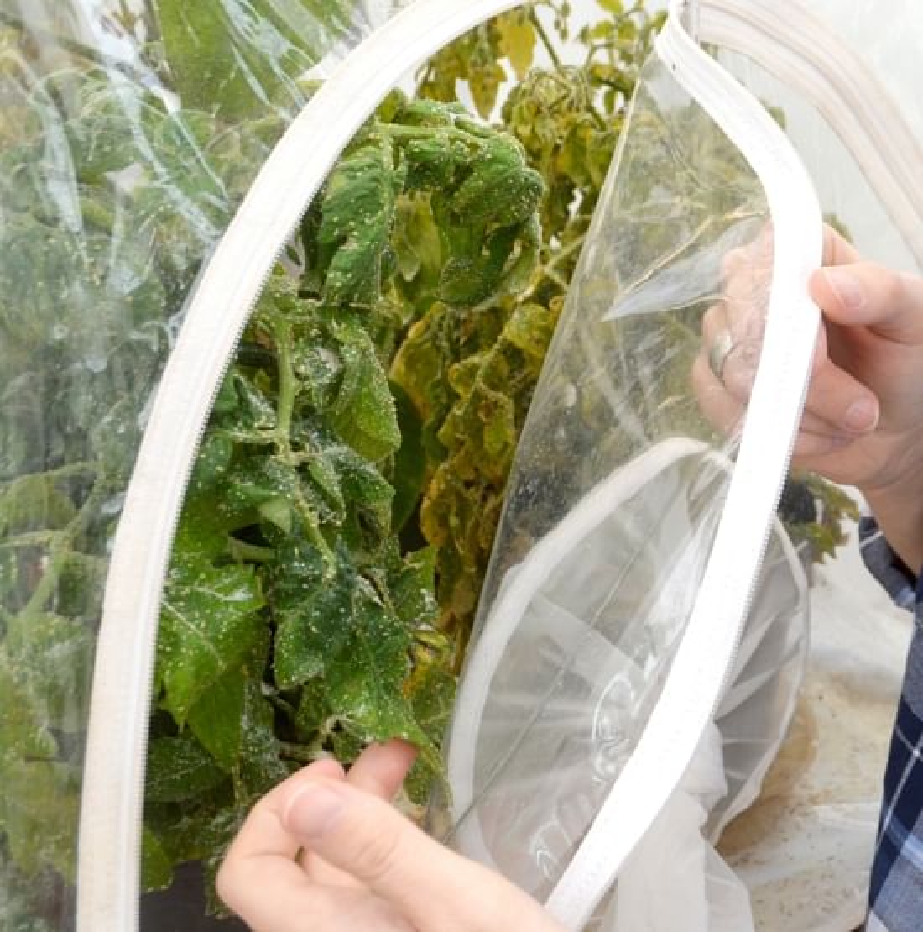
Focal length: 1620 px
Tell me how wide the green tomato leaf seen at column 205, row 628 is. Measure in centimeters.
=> 4.1
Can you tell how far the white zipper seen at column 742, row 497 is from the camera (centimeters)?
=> 68.8
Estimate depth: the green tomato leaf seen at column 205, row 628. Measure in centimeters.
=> 66.6
